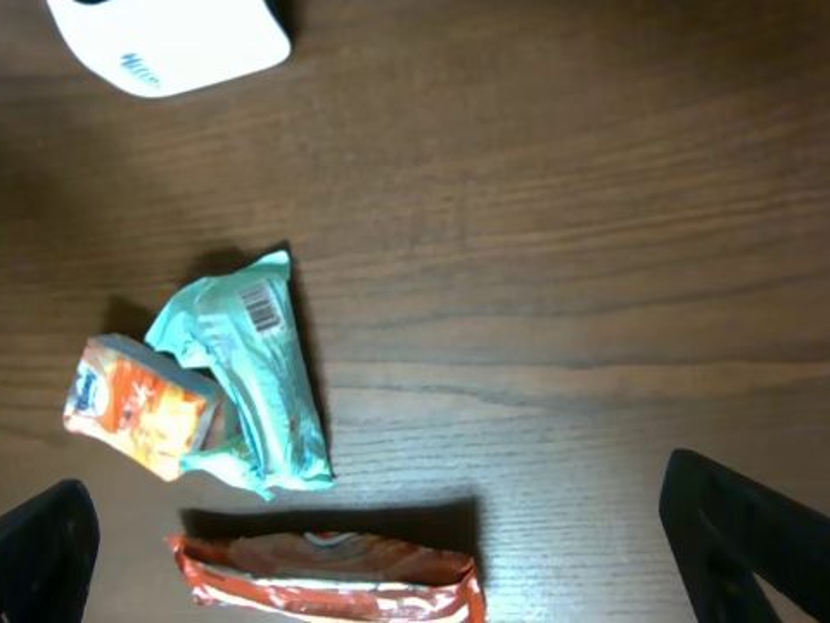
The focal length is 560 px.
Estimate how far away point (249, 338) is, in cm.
26.3
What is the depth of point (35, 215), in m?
0.32
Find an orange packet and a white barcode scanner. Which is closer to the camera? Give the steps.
Orange packet: pixel (142, 404), depth ~ 28.3 cm
White barcode scanner: pixel (165, 45), depth ~ 24.5 cm
Compare the depths: 24.5 < 28.3
Closer: white barcode scanner
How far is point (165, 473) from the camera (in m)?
0.29
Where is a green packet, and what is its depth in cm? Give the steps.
Position in the image: (225, 327)
Edge pixels: (213, 278), (255, 490)
Size in pixels = sqrt((255 - 213)**2 + (490 - 278)**2) = 216 px
Physical size ~ 10.3 cm
Depth = focal length * physical size / size in pixels = 560 * 10.3 / 216 = 26.7 cm
